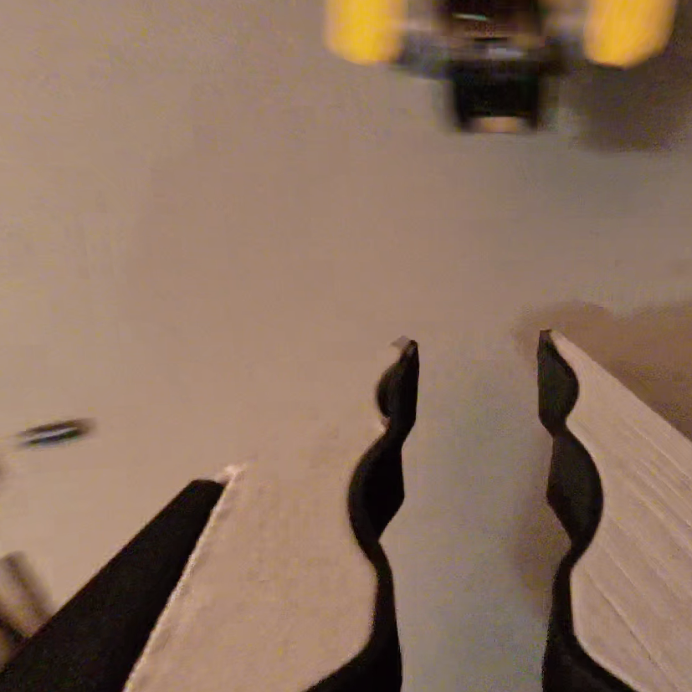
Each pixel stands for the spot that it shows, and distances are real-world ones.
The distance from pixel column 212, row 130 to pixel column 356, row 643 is 199 mm.
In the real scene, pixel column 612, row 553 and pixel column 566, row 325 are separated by 117 mm, point to point.
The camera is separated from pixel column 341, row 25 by 147 mm.
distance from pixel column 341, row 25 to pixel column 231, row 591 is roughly 114 mm
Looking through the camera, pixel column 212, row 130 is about 238 mm away.
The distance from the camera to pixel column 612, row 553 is 77 mm.
